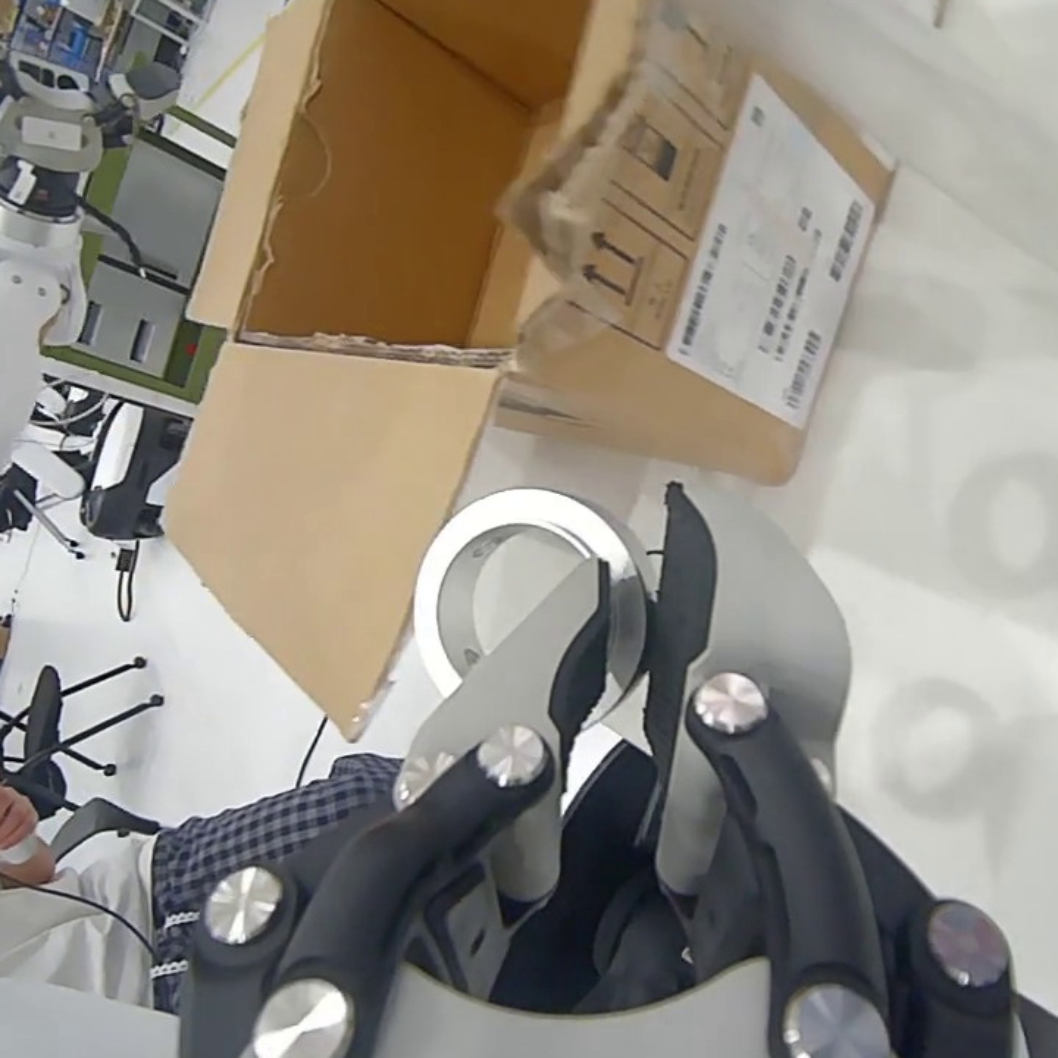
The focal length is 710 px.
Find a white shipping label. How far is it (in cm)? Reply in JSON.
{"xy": [775, 241], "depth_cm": 25.9}
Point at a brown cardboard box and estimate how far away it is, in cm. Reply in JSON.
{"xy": [385, 94], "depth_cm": 43.6}
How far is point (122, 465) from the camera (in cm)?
304.2
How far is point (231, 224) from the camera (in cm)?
46.8
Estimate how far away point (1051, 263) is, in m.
0.250
